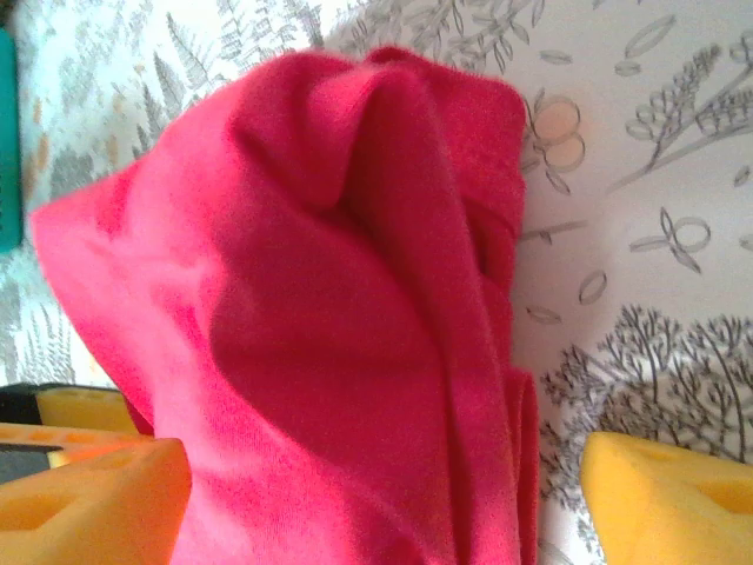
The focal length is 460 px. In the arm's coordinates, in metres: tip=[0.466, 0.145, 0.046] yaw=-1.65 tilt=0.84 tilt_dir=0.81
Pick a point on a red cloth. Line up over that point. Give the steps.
Red cloth: pixel (286, 283)
Going straight down, the gripper lands at: (385, 457)
Gap right in the picture ≈ -0.010 m
Gap up in the picture ≈ 0.035 m
Picture right, in the arm's axes = (cos(yaw), sin(yaw)) = (cos(-1.65), sin(-1.65)) = (-0.079, -0.997)
Picture up, in the arm's axes = (-sin(yaw), cos(yaw)) = (0.997, -0.079)
Move = gap right × picture right + gap up × picture up = -0.010 × (-0.079, -0.997) + 0.035 × (0.997, -0.079) = (0.036, 0.007) m
New position = tip + move = (0.466, 0.145) + (0.036, 0.007) = (0.502, 0.152) m
Length of the move = √(0.036² + 0.007²) = 0.037 m
Already lined up (within 0.02 m)? 0.037 ≥ 0.02, so no
